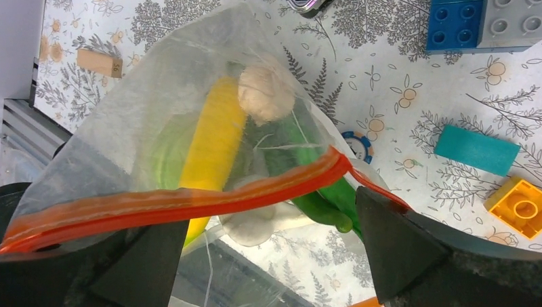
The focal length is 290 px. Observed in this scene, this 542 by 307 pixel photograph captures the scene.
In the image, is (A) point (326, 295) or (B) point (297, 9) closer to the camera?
(B) point (297, 9)

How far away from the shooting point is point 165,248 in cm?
11.5

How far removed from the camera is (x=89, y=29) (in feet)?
1.349

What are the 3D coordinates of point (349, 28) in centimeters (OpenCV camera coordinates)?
(7.0, -11.0, 25.8)

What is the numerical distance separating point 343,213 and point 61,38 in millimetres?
488

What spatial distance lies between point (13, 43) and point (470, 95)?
26.60 inches

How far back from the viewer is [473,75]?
0.727 ft

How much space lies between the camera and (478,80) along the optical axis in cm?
22.1

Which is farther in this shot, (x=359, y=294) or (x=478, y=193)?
(x=359, y=294)

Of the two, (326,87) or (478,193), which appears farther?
(326,87)

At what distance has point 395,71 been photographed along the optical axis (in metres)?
0.246

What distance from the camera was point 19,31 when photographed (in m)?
0.505

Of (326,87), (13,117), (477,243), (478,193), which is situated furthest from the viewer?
(13,117)

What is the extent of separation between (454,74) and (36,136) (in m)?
0.614

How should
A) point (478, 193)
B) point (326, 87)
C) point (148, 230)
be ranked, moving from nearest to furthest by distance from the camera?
1. point (148, 230)
2. point (478, 193)
3. point (326, 87)

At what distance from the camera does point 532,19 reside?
17.4cm

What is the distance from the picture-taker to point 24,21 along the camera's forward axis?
1.651ft

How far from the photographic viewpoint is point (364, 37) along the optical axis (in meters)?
0.253

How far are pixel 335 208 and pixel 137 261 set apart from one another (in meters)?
0.142

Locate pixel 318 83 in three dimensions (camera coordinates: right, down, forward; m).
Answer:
(0.044, -0.066, 0.276)

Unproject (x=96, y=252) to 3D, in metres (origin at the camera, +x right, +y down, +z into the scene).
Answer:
(-0.044, 0.025, 0.073)

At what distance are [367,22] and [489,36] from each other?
95 mm

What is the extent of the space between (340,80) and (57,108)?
0.453m
